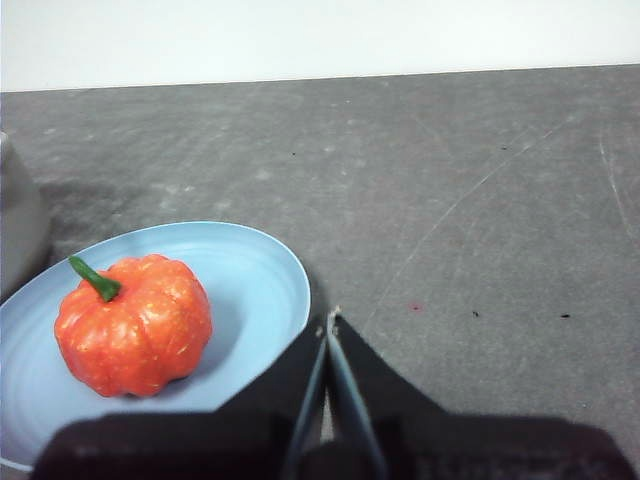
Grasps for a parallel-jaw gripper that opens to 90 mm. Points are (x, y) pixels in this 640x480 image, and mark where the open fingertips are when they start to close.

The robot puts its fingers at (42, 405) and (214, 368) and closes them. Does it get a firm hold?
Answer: No

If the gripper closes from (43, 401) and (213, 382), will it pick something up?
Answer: No

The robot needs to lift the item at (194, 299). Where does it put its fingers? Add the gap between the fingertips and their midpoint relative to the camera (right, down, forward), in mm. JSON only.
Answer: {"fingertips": [[53, 308], [209, 294]], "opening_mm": 87, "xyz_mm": [-110, 35, 252]}

